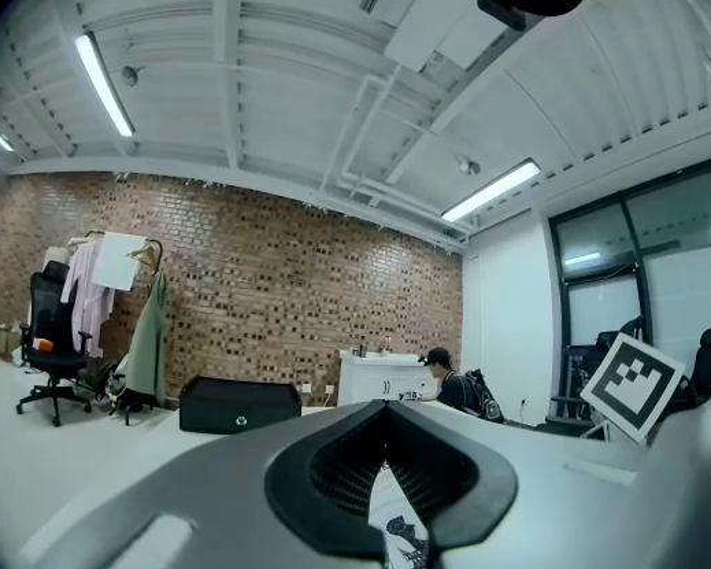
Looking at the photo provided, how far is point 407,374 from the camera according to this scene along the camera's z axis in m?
1.847

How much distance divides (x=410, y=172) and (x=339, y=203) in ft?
3.009

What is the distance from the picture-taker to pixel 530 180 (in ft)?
5.880

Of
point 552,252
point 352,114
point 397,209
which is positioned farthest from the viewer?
point 397,209

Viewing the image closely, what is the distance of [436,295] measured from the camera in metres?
2.740

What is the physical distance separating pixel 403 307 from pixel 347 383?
117.5 cm

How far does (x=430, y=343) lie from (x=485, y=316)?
0.852 metres

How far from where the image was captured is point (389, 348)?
235.2 centimetres

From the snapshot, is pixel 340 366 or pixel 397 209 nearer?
pixel 340 366

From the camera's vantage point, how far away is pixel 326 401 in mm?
1995

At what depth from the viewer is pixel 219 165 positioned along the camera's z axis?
213.9 centimetres

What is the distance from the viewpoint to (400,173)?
2.057 m

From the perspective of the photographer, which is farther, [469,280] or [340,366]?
[469,280]

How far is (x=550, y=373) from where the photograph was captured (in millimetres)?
1437

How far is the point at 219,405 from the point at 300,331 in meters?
1.811

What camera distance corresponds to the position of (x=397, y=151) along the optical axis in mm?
1977

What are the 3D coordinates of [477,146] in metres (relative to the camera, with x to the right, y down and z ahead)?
(1.165, -1.421, 1.649)

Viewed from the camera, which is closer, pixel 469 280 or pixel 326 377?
pixel 326 377

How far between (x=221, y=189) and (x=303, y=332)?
6.118 feet

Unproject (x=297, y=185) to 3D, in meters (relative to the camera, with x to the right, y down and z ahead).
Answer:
(-0.703, -1.186, 2.367)

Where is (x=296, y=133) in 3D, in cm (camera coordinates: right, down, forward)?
(-64.3, -157.3, 190.6)

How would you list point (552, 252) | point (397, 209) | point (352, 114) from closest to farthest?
point (352, 114)
point (552, 252)
point (397, 209)

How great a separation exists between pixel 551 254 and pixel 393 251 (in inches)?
78.13
